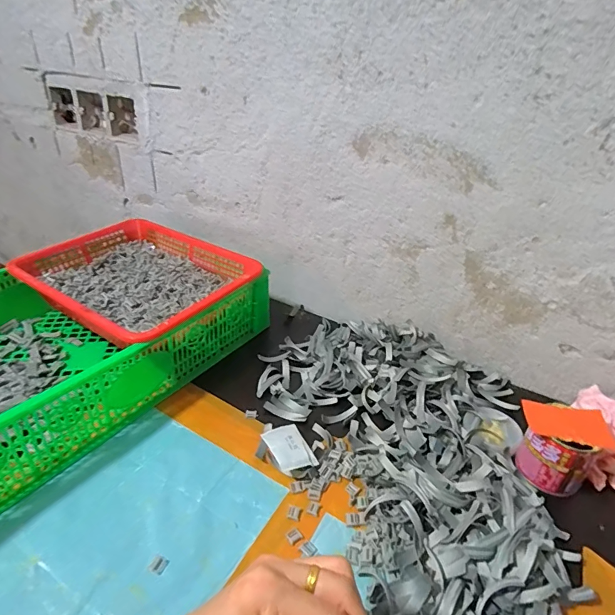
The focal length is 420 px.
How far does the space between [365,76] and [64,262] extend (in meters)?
0.51

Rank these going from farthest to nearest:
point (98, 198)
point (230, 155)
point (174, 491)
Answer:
point (98, 198), point (230, 155), point (174, 491)

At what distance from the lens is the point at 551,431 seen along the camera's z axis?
0.42 m

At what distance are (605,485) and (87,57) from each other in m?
1.00

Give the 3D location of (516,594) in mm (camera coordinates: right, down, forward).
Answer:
(169, 232, 340)

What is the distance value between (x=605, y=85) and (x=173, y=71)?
1.913 feet

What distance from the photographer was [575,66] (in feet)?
1.38

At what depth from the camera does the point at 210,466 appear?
441mm

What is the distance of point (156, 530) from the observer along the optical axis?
1.246ft

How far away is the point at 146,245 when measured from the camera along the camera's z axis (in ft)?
2.34

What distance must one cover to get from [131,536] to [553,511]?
1.419 ft

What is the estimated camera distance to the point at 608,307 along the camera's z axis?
49.4 cm

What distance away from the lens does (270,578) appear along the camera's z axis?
9.30 inches

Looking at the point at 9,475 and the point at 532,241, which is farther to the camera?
the point at 532,241

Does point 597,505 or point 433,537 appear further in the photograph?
point 597,505

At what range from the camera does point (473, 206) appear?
0.52m

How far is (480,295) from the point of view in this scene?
0.57m

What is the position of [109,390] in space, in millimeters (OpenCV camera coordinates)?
(-212, 89, 449)

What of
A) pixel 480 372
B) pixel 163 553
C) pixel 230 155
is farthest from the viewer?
pixel 230 155

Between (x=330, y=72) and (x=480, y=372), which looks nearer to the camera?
(x=330, y=72)

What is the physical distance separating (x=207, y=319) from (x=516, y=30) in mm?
475

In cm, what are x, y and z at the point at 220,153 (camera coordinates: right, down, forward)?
(-14.4, -25.4, 69.0)

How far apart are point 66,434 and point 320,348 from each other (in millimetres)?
325
